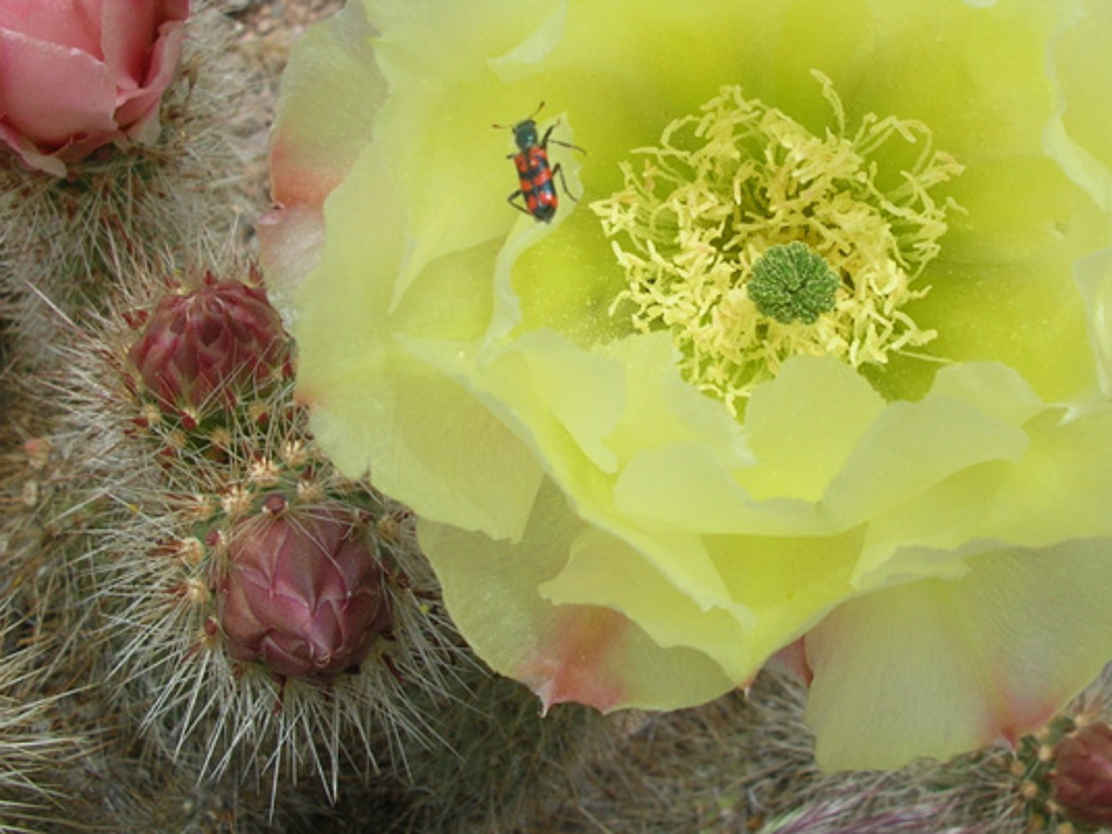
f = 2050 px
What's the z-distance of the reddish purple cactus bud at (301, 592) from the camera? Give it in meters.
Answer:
approximately 0.169 m
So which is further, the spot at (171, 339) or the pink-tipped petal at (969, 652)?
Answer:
the spot at (171, 339)
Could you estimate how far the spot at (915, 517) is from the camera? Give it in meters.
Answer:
approximately 0.149 m
